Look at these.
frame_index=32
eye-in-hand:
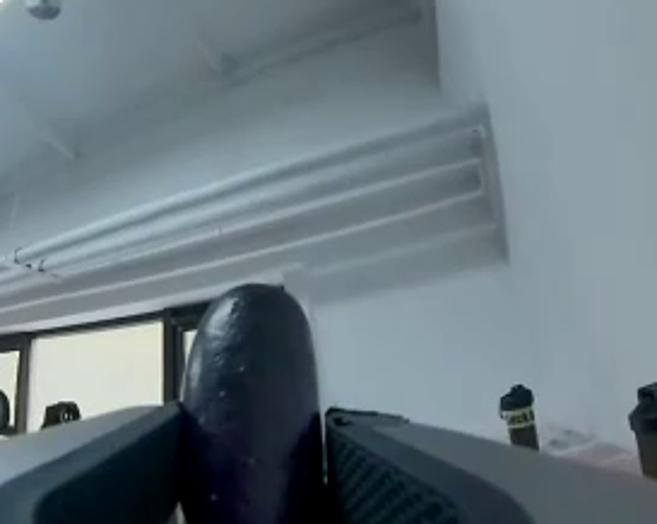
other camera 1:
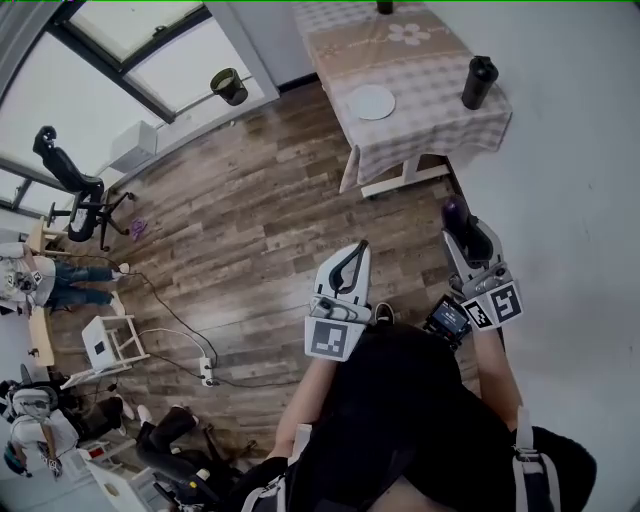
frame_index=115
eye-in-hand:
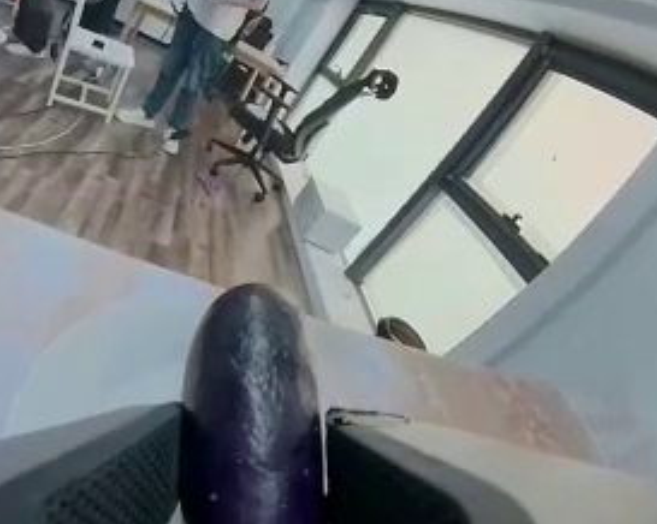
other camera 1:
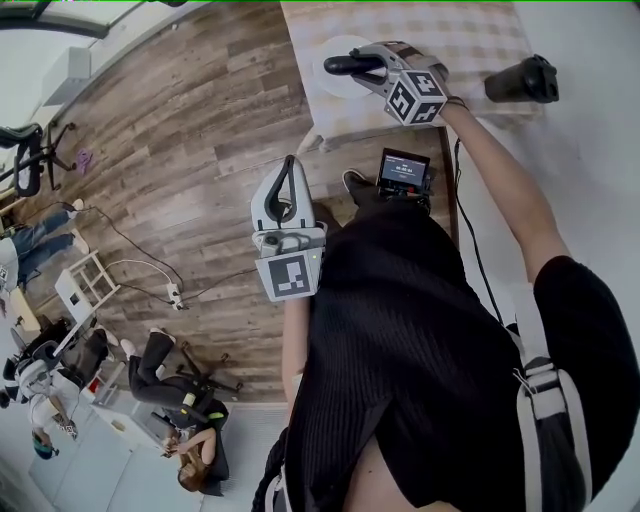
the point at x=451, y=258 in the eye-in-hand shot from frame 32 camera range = 172 cm.
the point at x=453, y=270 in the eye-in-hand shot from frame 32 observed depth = 170 cm.
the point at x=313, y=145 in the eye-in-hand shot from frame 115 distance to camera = 331 cm.
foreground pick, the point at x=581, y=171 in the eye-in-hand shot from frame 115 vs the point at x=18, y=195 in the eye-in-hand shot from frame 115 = The point at x=18, y=195 in the eye-in-hand shot from frame 115.
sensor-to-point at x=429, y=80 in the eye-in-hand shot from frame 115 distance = 228 cm.
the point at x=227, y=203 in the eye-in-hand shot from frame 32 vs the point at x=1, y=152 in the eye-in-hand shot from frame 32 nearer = The point at x=227, y=203 in the eye-in-hand shot from frame 32.
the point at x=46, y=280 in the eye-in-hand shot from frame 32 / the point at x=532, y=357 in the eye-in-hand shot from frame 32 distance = 293 cm.
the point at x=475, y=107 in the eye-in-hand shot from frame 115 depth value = 191 cm.
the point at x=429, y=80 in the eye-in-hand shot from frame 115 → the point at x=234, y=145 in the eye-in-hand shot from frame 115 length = 155 cm.
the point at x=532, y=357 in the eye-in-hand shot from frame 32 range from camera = 152 cm.
